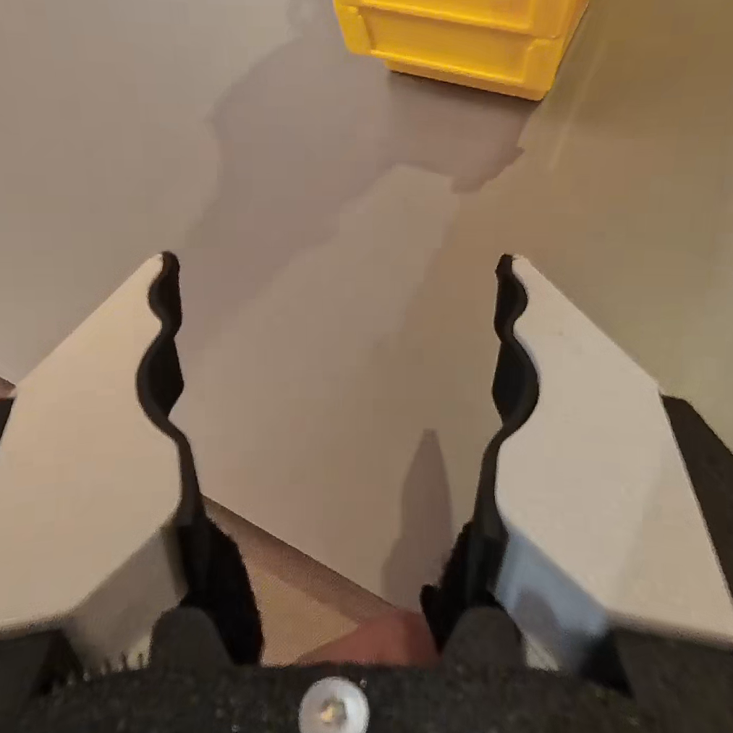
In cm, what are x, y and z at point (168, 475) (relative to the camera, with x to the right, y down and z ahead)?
(-2.6, 1.3, 7.7)

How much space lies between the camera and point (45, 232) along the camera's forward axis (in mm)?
283

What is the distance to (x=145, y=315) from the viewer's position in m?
0.105

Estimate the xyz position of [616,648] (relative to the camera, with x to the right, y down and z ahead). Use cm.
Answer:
(2.5, 2.8, 6.4)

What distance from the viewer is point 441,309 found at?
236 millimetres

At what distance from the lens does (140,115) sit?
30.3 cm

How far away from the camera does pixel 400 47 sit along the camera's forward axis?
9.20 inches

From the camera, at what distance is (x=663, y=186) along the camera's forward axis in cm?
23.8

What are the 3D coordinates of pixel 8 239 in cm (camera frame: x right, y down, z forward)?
(-18.3, -6.8, 28.6)

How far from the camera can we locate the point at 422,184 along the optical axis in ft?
0.846

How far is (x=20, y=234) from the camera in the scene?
28.5cm

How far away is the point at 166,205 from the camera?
27.7 centimetres
